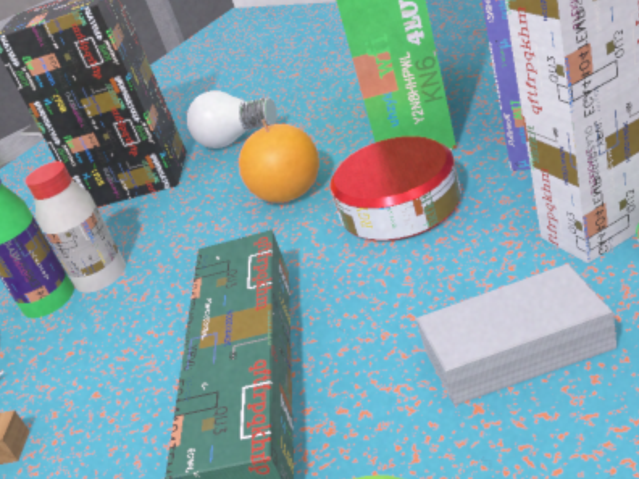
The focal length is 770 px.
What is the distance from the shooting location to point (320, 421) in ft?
1.333

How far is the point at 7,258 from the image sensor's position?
53.0 centimetres

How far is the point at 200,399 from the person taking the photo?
387 millimetres

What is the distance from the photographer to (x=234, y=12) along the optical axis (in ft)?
3.415

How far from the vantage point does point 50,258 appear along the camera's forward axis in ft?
1.816

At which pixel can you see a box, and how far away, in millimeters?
(94,94), 618 millimeters

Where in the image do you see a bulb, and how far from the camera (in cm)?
(226, 118), 67.4 cm

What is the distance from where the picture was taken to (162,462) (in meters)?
0.412

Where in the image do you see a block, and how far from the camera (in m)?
[517, 333], 0.384 m

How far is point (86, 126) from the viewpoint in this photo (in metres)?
0.634

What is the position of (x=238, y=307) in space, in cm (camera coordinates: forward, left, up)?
(44.1, 4.7, -3.9)

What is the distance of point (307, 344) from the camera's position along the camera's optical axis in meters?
0.458
